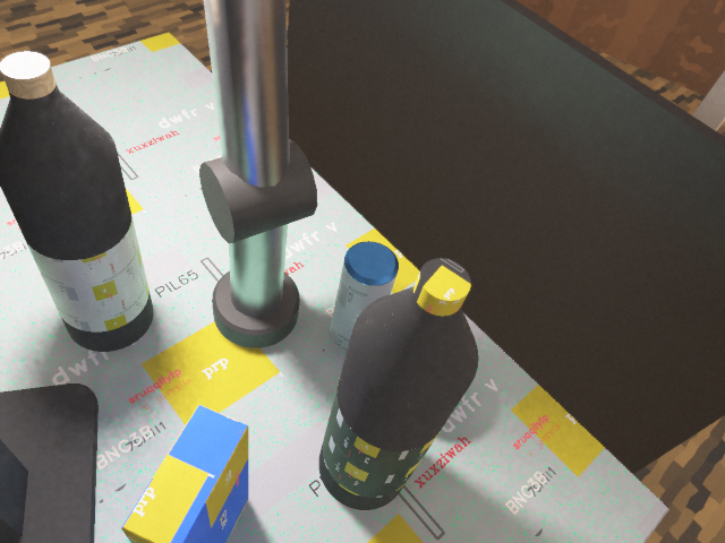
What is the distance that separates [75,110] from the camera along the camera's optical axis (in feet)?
1.424

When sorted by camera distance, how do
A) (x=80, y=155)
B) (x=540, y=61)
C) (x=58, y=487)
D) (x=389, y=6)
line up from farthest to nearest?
1. (x=389, y=6)
2. (x=540, y=61)
3. (x=58, y=487)
4. (x=80, y=155)

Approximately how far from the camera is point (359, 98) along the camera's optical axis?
1.081 meters

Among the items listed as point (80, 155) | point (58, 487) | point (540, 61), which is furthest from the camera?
point (540, 61)

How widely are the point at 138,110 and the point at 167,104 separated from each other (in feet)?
0.131

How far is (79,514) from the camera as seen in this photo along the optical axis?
20.27 inches

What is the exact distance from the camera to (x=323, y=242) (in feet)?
2.456

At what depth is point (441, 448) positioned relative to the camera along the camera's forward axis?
61.0 cm

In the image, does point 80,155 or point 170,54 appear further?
point 170,54

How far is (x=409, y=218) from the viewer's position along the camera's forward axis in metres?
1.138

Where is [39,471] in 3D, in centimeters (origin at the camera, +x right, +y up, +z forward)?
(-28.6, -17.7, 53.0)

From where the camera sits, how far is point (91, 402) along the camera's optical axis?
0.574 meters

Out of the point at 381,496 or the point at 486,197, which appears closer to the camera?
the point at 381,496

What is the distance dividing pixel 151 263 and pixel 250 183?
0.886 ft

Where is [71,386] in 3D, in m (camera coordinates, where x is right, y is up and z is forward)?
(-0.282, -0.111, 0.581)

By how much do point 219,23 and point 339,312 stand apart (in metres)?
0.314

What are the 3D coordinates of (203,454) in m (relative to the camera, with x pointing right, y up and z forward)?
(-0.106, -0.122, 0.398)

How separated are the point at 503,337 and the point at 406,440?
2.316 ft

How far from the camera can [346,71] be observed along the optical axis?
3.522 feet

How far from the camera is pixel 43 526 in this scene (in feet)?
1.657

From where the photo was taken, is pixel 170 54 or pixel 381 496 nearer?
pixel 381 496

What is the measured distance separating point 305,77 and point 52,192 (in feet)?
2.685

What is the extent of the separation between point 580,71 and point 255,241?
0.467 meters
